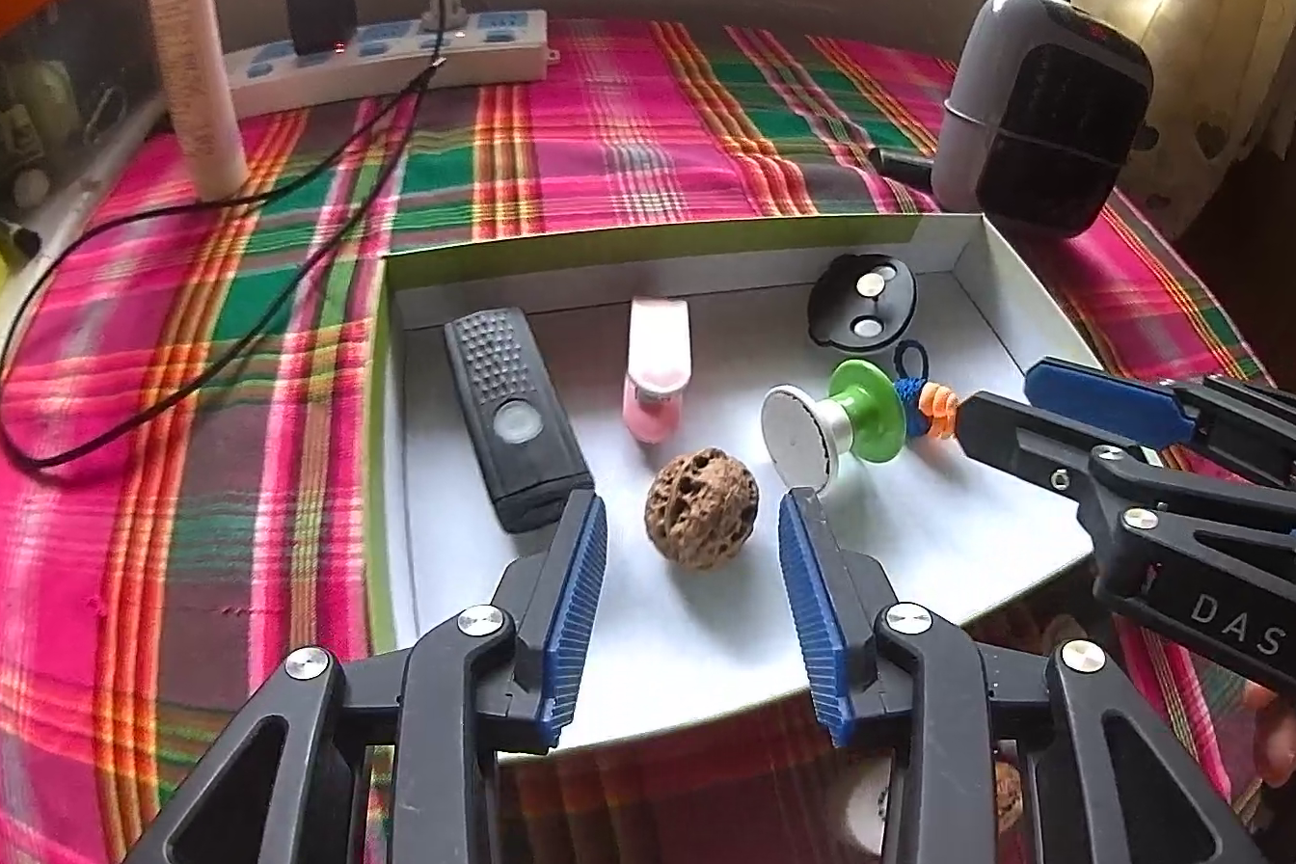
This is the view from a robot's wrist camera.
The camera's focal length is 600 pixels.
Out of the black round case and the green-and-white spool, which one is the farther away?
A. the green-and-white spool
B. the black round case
B
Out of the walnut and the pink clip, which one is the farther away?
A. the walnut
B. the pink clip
B
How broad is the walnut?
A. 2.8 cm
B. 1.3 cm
A
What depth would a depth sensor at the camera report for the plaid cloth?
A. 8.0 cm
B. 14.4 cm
B
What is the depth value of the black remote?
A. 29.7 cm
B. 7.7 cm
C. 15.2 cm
C
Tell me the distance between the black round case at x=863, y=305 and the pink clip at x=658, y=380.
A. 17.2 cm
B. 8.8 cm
B
